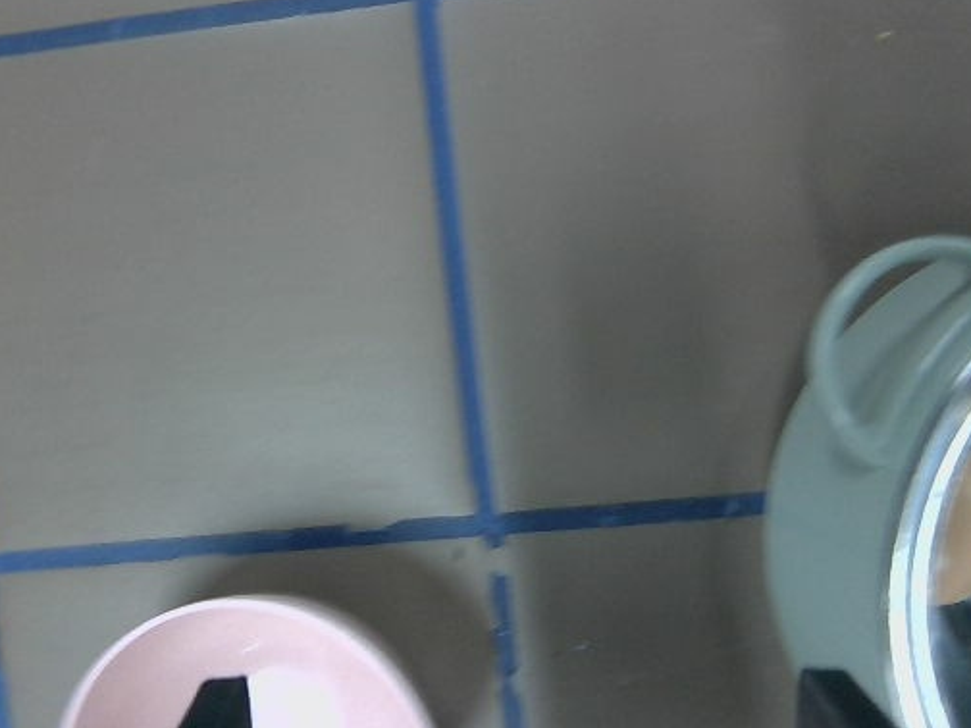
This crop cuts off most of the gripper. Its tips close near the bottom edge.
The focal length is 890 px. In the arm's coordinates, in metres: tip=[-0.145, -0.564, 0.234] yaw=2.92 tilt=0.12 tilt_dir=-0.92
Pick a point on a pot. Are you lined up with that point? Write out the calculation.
Pot: at (912, 536)
Going straight down, the gripper lands at: (527, 489)
Error right in the image ≈ 0.120 m
Error up in the image ≈ 0.003 m
Image right, in the arm's axes = (cos(yaw), sin(yaw)) = (cos(2.92), sin(2.92)) = (-0.976, 0.220)
Image up, in the arm's axes = (-sin(yaw), cos(yaw)) = (-0.220, -0.976)
Move = error right × image right + error up × image up = 0.120 × (-0.976, 0.220) + 0.003 × (-0.220, -0.976) = (-0.118, 0.023) m
New position = tip + move = (-0.145, -0.564) + (-0.118, 0.023) = (-0.263, -0.541) m
Distance to move = √((-0.118)² + 0.023²) = 0.120 m
Lined up (within 0.02 m)? 0.120 ≥ 0.02, so no
